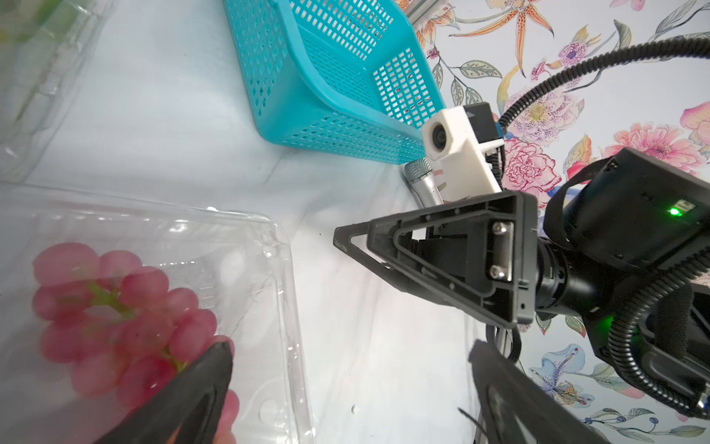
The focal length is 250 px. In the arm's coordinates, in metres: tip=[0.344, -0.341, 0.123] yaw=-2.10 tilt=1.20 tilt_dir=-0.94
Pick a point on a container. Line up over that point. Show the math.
Container: at (220, 253)
Where the gripper would land: (227, 367)
Gap right in the picture ≈ -0.023 m
Gap up in the picture ≈ 0.067 m
Picture right, in the arm's axes = (cos(yaw), sin(yaw)) = (cos(-2.10), sin(-2.10)) = (-0.505, -0.863)
Picture up, in the arm's axes = (-sin(yaw), cos(yaw)) = (0.863, -0.505)
Move = gap right · picture right + gap up · picture up = -0.023 · (-0.505, -0.863) + 0.067 · (0.863, -0.505) = (0.069, -0.014) m
Target = tip + move = (0.344, -0.341) + (0.069, -0.014) = (0.413, -0.355) m
Distance to move = √(0.069² + (-0.014)²) = 0.070 m
Lined up before moving (within 0.02 m)? 0.070 ≥ 0.02, so no
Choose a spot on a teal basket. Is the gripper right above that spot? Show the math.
Teal basket: at (338, 79)
Where the gripper would land: (227, 367)
Gap right in the picture ≈ 0.069 m
Gap up in the picture ≈ 0.368 m
Picture right, in the arm's axes = (cos(yaw), sin(yaw)) = (cos(-2.10), sin(-2.10)) = (-0.505, -0.863)
Picture up, in the arm's axes = (-sin(yaw), cos(yaw)) = (0.863, -0.505)
Move = gap right · picture right + gap up · picture up = 0.069 · (-0.505, -0.863) + 0.368 · (0.863, -0.505) = (0.283, -0.245) m
Target = tip + move = (0.344, -0.341) + (0.283, -0.245) = (0.627, -0.586) m
Distance to move = √(0.283² + (-0.245)²) = 0.374 m
Lined up (within 0.02 m)? 0.374 ≥ 0.02, so no
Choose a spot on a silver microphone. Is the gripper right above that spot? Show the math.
Silver microphone: at (418, 170)
Where the gripper would land: (227, 367)
Gap right in the picture ≈ 0.239 m
Gap up in the picture ≈ 0.285 m
Picture right, in the arm's axes = (cos(yaw), sin(yaw)) = (cos(-2.10), sin(-2.10)) = (-0.505, -0.863)
Picture up, in the arm's axes = (-sin(yaw), cos(yaw)) = (0.863, -0.505)
Move = gap right · picture right + gap up · picture up = 0.239 · (-0.505, -0.863) + 0.285 · (0.863, -0.505) = (0.125, -0.350) m
Target = tip + move = (0.344, -0.341) + (0.125, -0.350) = (0.469, -0.691) m
Distance to move = √(0.125² + (-0.350)²) = 0.372 m
Lined up (within 0.02 m)? 0.372 ≥ 0.02, so no
